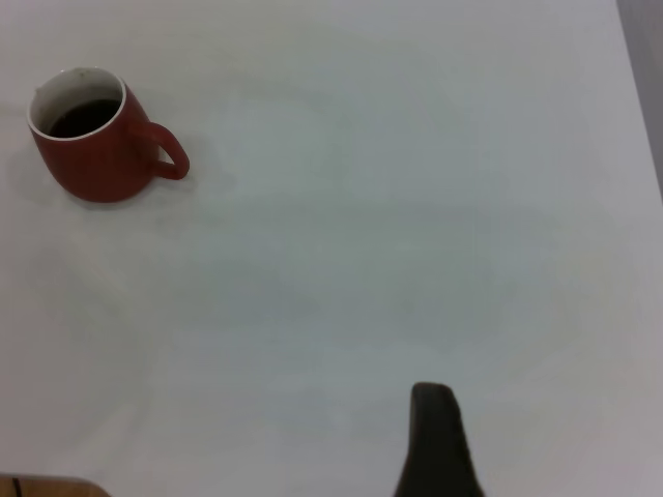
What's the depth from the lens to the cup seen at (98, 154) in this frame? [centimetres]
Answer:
around 51 centimetres
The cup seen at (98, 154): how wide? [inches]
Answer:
around 4 inches
